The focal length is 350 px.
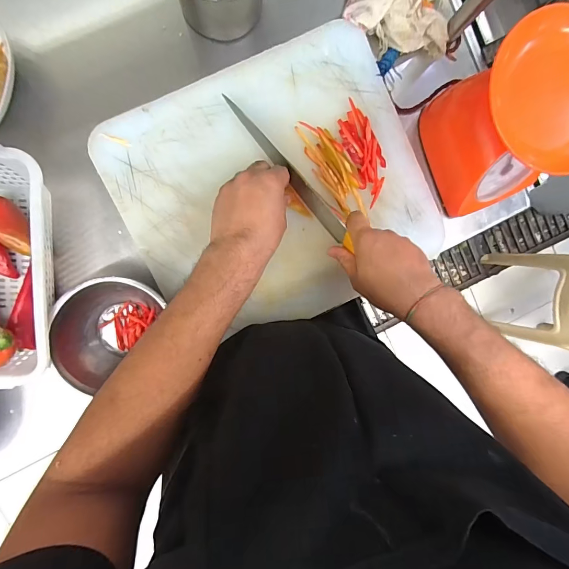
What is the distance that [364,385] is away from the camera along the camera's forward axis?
280 mm

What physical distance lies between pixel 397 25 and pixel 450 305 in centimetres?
38.1

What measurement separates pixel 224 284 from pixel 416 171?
32.5 cm

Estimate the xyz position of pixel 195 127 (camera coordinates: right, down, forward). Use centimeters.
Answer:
(-11.5, -20.3, 45.1)

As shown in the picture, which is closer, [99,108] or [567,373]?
[99,108]

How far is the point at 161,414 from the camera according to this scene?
0.970 feet

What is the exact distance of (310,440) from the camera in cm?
22.0

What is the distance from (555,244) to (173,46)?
162.4cm

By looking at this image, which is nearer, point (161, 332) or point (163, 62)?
point (161, 332)

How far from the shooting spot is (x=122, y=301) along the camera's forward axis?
0.480 metres

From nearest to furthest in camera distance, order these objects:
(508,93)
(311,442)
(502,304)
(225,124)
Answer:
(311,442)
(508,93)
(225,124)
(502,304)

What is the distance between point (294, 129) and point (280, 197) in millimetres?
144

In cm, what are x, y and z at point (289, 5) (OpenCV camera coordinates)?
(0.7, -38.9, 48.6)

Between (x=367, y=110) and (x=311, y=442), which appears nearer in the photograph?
(x=311, y=442)

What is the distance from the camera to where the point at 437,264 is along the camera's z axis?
56.46 inches

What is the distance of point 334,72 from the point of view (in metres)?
0.468

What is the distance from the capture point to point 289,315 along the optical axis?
484 millimetres

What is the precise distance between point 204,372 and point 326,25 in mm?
462

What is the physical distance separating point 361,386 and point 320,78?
0.404 metres

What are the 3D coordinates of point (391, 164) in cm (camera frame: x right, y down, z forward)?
(14.8, -16.4, 47.9)

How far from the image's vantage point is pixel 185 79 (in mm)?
486

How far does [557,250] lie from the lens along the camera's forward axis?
1.447 metres

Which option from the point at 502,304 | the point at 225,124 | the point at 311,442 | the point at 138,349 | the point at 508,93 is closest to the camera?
the point at 311,442
